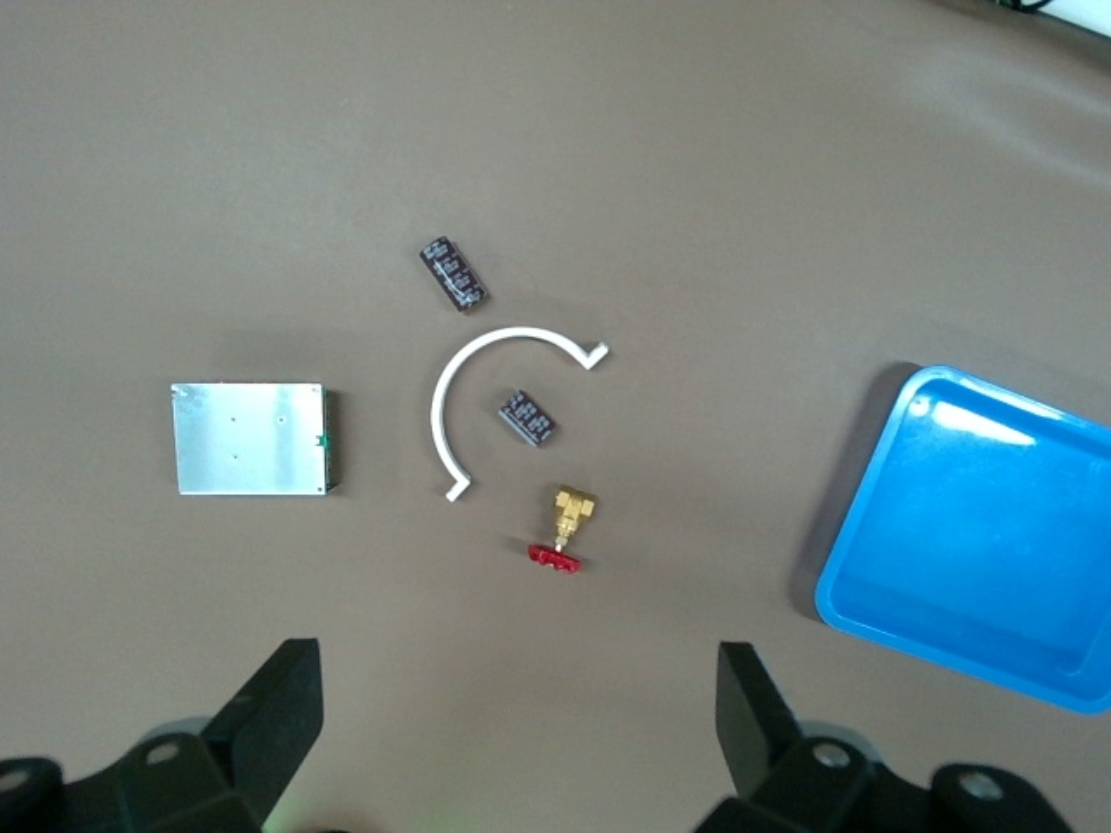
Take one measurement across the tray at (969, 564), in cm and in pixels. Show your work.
Actual span ≈ 26.2 cm
Opposite edges: (956, 668), (1047, 406)
Apparent span = √((1047 - 956)² + (668 - 406)²) = 277 px
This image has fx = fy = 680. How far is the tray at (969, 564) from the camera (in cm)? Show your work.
Distance from the camera = focal length × actual span / apparent span = 680 × 26.2 / 277 = 64.3 cm
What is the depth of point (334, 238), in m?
0.600
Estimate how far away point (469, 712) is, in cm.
66.2
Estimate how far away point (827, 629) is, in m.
0.665
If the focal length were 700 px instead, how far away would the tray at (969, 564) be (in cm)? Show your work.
Distance from the camera = focal length × actual span / apparent span = 700 × 26.2 / 277 = 66.2 cm
